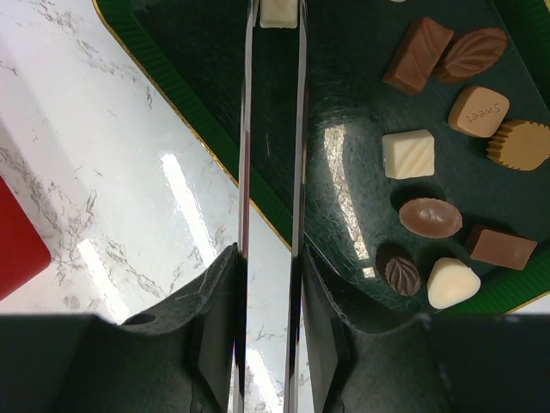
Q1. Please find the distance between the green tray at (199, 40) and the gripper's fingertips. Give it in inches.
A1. 5.2 inches from the fingertips.

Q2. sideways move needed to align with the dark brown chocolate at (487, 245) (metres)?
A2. About 0.136 metres right.

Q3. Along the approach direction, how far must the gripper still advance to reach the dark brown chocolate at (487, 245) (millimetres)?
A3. About 35 millimetres.

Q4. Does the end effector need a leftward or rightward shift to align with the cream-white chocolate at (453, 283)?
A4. Should be right.

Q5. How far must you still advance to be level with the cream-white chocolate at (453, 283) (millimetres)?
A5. The cream-white chocolate at (453, 283) is 20 millimetres ahead.

